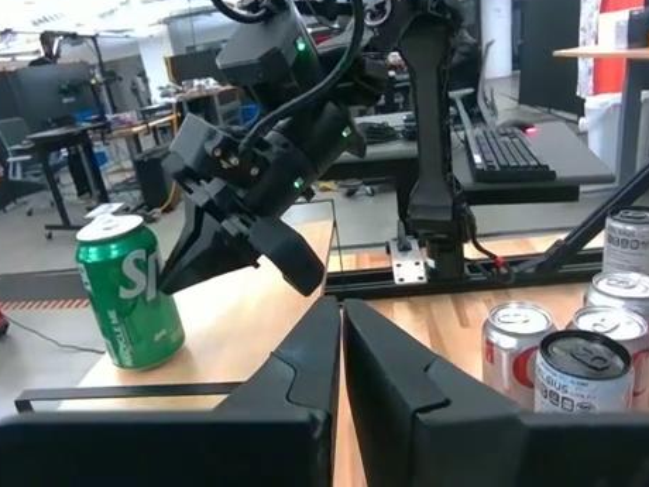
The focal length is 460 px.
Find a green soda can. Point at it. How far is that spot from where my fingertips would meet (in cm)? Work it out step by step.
Where the fingertips would meet: pixel (341, 317), depth ≈ 11.0 cm
Green soda can: pixel (130, 292), depth ≈ 36.3 cm
Ahead = object depth - fingertip depth = 36.3 - 11.0 = 25.3 cm
Right of the fingertips ≈ -14.4 cm
Down from the fingertips ≈ 2.5 cm
Total distance = sqrt(ahead^2 + right^2 + down^2) = sqrt(25.3^2 + (-14.4)^2 + 2.5^2) = 29.2 cm
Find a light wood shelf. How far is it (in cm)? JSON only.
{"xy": [253, 311], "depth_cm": 45.6}
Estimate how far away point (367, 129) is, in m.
1.175
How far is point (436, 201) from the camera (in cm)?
65.8
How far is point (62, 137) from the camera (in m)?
3.822
